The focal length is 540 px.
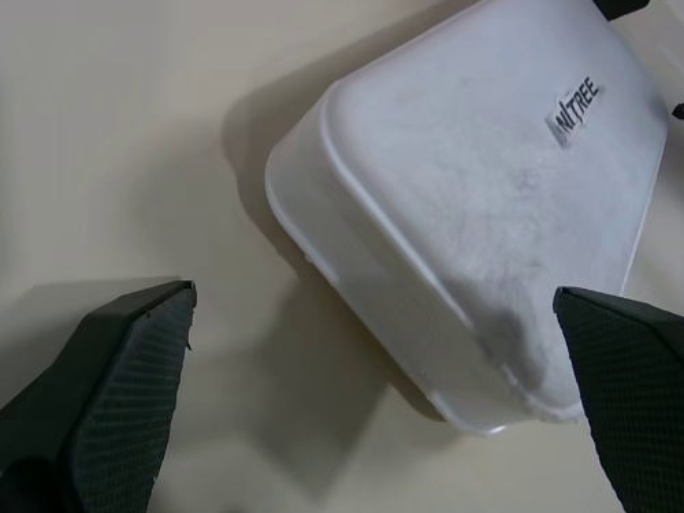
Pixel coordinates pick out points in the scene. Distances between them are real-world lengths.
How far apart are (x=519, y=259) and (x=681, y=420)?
0.05m

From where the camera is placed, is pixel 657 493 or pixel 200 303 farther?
pixel 200 303

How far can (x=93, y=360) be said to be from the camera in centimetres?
6.7

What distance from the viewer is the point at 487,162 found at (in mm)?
119

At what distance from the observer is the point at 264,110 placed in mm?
134

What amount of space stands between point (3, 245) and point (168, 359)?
0.121 ft

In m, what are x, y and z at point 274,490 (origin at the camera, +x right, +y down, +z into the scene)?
(-0.013, 0.046, 0.105)

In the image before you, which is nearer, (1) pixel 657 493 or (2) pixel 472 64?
(1) pixel 657 493

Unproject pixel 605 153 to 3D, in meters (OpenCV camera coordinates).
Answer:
(0.076, -0.030, 0.157)

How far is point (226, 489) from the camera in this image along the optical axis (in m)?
0.10

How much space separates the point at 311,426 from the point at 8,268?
0.07 metres

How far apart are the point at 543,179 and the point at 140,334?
0.10m

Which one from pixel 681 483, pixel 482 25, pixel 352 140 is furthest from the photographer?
pixel 482 25

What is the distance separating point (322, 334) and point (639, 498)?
0.07m

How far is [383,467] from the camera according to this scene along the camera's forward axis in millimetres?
122

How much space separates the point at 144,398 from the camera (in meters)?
0.07

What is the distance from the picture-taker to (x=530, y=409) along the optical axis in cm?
10.3

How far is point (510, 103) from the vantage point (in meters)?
0.14

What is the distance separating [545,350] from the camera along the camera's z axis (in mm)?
105

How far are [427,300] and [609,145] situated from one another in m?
0.10

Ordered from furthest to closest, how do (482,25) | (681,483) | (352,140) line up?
1. (482,25)
2. (352,140)
3. (681,483)

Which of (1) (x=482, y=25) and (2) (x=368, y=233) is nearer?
(2) (x=368, y=233)

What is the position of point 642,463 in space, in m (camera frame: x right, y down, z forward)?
(0.042, 0.029, 0.075)
